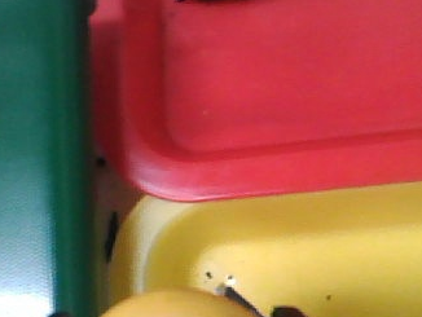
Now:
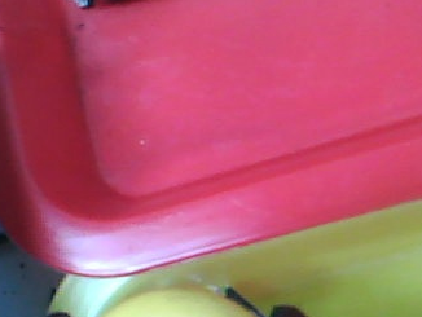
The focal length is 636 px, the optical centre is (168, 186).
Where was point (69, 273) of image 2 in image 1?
[145, 194]
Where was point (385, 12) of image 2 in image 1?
[404, 51]
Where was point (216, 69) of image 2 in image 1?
[271, 68]
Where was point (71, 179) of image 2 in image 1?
[153, 127]
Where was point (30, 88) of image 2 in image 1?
[135, 54]
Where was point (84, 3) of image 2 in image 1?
out of view
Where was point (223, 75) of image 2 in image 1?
[275, 73]
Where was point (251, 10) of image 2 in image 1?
[305, 29]
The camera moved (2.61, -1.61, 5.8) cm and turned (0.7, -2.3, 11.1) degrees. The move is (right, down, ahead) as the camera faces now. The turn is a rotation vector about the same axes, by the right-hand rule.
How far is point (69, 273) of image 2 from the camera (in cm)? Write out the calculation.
In image 1: (145, 194)
Lens distortion: small
With the camera's turn undone = (145, 194) rotated by (-0.7, 2.3, -11.1) degrees = (173, 204)
Parallax in x = 173 - 69 = 104 px
Pixels from centre = 173 - 168 = 5 px
Depth = (focal length * move right - pixels from centre * move ahead) / parallax = (636 * 2.61 - 5 * 5.8) / 104 = (1659.96 - 29) / 104 = 1630.96 / 104 = 15.7 cm
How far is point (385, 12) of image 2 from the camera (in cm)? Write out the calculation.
In image 1: (404, 51)
Lens distortion: small
With the camera's turn undone = (404, 51) rotated by (-0.7, 2.3, -11.1) degrees = (402, 11)
Parallax in x = 402 - 385 = 17 px
Pixels from centre = 402 - 168 = 234 px
Depth = (focal length * move right - pixels from centre * move ahead) / parallax = (636 * 2.61 - 234 * 5.8) / 17 = (1659.96 - 1357.2) / 17 = 302.76 / 17 = 17.8 cm
